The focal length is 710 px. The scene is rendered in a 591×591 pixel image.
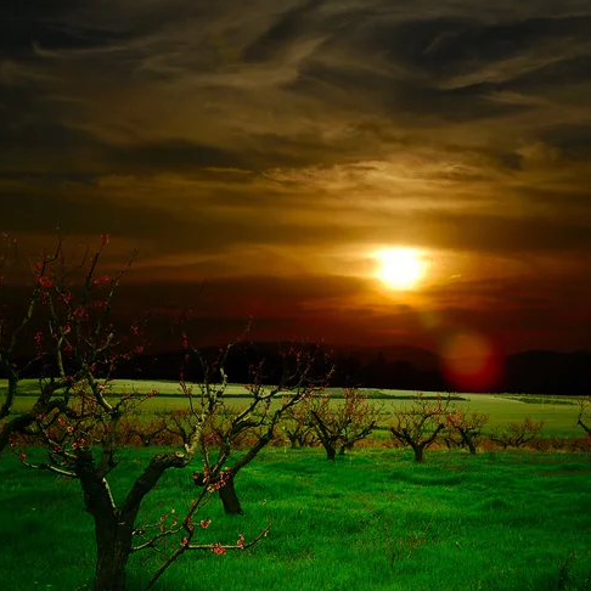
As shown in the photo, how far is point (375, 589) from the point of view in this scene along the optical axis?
14872 mm

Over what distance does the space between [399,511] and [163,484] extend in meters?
11.3

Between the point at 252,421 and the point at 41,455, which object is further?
the point at 41,455

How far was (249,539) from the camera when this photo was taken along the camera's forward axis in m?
20.8

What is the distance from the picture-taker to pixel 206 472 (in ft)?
43.5

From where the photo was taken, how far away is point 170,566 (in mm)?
16837

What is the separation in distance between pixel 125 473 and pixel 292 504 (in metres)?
12.0

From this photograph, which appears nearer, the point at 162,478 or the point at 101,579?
the point at 101,579

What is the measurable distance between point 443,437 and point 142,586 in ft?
158

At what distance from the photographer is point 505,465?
42194mm

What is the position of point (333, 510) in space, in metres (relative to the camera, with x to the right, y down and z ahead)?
(1.36, 7.58, 25.32)

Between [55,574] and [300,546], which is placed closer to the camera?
[55,574]

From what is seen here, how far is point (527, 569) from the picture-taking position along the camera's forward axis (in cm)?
1623

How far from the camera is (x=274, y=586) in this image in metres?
15.0

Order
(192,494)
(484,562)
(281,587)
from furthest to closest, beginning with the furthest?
(192,494), (484,562), (281,587)

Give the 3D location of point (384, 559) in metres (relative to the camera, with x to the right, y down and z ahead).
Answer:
(2.23, 6.61, 17.91)

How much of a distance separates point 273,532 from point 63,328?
376 inches

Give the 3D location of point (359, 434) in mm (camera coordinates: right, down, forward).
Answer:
(4787, 10450, 53612)

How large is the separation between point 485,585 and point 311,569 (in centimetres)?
395

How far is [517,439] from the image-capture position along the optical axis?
200ft

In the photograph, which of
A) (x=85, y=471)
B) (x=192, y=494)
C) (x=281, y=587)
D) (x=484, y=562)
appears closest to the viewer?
(x=85, y=471)

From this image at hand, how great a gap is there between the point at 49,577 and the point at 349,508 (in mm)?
12843

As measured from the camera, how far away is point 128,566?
1627 cm
